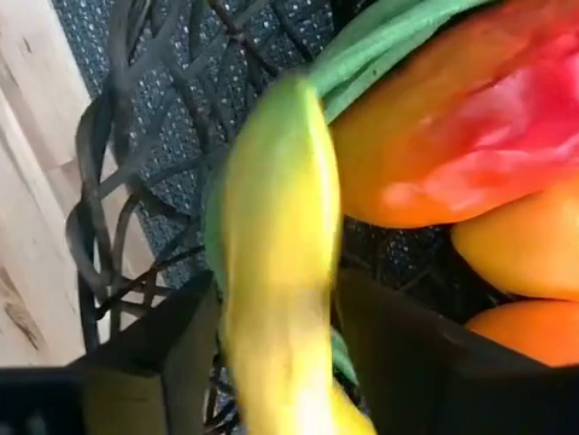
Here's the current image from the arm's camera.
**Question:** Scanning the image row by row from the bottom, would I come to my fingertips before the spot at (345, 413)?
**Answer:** No.

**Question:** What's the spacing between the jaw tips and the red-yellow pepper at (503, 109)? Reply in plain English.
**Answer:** Close to 3.3 inches.

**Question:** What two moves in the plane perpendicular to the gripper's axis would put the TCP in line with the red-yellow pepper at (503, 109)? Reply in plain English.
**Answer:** The sideways and vertical offset from the gripper's axis to the red-yellow pepper at (503, 109) is 2.6 inches right and 1.8 inches up.

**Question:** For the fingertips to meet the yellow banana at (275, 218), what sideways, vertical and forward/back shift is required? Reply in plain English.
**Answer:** 0.1 inches left, 0.8 inches up and 0.2 inches back to reach the yellow banana at (275, 218).

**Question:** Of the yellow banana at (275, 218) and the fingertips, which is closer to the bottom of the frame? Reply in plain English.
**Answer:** The fingertips are nearer the bottom of the frame than the yellow banana at (275, 218).

